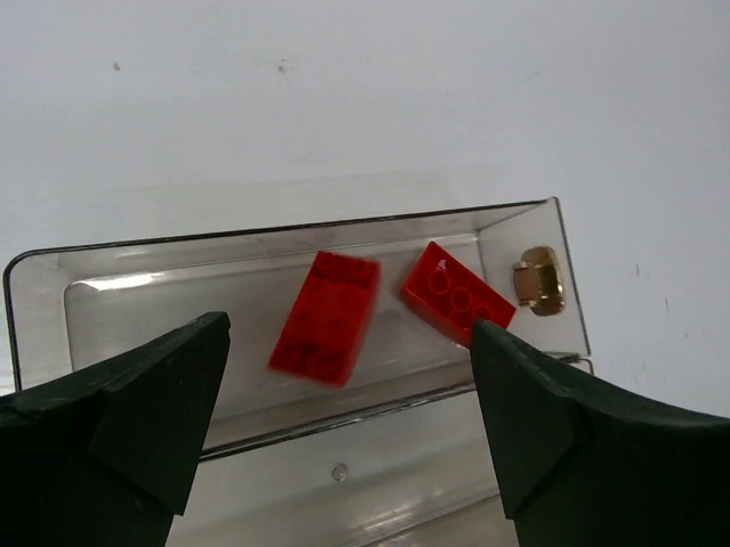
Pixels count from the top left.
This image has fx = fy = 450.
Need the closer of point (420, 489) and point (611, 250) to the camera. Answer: point (420, 489)
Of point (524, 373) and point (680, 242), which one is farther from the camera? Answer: point (680, 242)
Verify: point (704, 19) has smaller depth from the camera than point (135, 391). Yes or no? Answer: No
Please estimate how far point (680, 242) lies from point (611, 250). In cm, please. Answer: 7.4
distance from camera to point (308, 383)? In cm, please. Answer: 22.9
